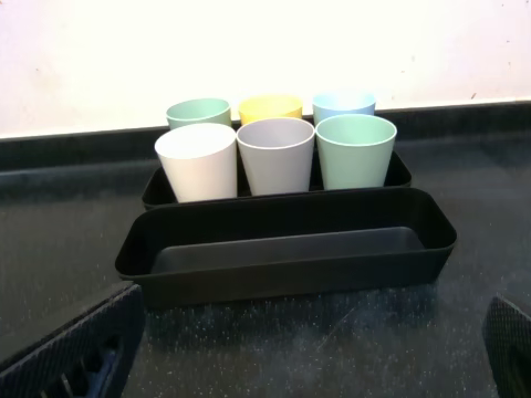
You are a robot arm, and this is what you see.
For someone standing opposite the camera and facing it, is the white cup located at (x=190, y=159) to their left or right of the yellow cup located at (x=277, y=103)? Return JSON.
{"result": "right"}
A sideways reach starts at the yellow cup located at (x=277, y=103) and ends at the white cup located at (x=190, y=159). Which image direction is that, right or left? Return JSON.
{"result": "left"}
